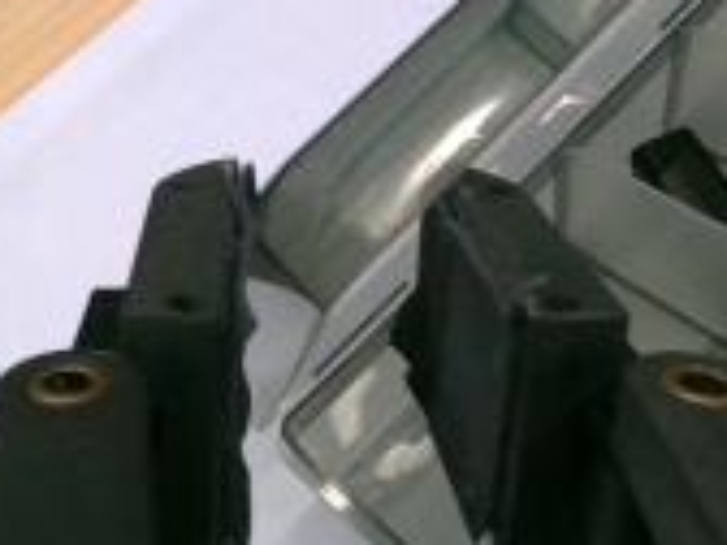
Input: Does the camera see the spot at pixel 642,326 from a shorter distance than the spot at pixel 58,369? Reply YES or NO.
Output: NO.
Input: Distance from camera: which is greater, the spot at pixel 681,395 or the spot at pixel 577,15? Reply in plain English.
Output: The farther one is the spot at pixel 577,15.
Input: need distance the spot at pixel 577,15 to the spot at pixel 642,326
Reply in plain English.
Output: They're about 15.3 cm apart.
